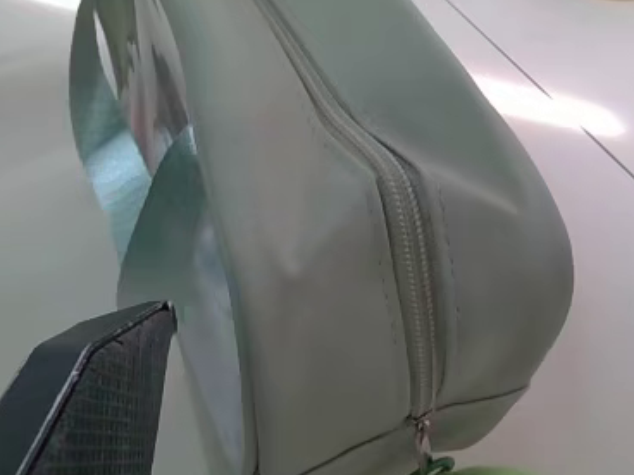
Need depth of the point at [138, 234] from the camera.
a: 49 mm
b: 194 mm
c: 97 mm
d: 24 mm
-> b
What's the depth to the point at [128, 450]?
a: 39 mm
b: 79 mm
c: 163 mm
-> b
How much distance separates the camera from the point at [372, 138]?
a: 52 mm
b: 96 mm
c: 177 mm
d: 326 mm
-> c
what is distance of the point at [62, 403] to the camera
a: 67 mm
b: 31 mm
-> a
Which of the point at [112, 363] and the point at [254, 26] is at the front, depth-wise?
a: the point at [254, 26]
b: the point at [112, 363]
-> b
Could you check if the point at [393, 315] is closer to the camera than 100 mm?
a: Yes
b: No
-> b
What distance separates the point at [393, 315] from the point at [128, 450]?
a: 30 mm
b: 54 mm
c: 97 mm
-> c
